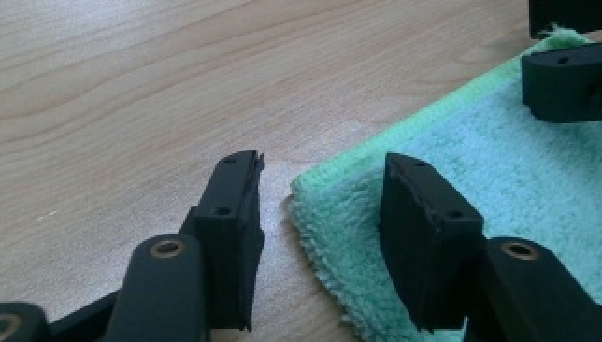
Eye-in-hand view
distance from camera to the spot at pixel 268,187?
4.6 inches.
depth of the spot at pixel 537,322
2.1 inches.
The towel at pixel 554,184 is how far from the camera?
4.8 inches.
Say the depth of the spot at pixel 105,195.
4.1 inches.
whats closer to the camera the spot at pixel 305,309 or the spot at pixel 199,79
The spot at pixel 305,309.
